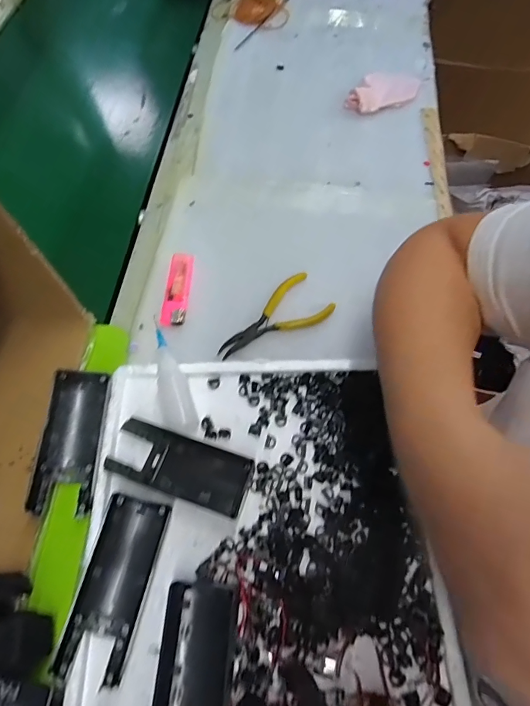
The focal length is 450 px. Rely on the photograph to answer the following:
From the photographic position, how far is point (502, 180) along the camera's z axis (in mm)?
983

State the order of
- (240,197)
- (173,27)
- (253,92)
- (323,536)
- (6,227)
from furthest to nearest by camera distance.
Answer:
(173,27)
(253,92)
(240,197)
(323,536)
(6,227)

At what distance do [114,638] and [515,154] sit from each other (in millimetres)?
1095

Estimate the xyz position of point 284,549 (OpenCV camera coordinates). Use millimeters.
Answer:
(14, 140, 332)

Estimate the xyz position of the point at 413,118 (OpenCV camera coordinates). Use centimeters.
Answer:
(19.0, -30.1, 54.5)

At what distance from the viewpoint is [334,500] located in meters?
0.349

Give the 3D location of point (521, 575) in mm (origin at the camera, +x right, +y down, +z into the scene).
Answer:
(87, 75, 155)

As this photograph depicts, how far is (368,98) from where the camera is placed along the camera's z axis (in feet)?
1.749

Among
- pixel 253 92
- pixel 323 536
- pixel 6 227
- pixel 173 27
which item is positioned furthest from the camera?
pixel 173 27

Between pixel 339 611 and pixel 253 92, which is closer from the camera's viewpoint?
pixel 339 611

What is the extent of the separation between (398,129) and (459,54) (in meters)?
0.716

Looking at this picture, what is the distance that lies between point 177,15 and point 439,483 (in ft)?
3.074

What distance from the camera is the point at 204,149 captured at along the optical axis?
1.721 ft

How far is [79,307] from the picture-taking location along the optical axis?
39.9 centimetres

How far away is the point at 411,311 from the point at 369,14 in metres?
0.604

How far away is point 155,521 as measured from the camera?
0.339 metres

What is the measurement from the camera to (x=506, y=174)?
3.195 feet

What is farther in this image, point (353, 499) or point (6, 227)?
point (353, 499)

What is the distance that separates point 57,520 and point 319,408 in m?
0.218

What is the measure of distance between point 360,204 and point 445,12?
2.661 ft

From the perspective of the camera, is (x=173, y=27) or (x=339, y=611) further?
(x=173, y=27)

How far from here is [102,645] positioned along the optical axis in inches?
12.33

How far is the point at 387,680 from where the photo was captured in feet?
1.001
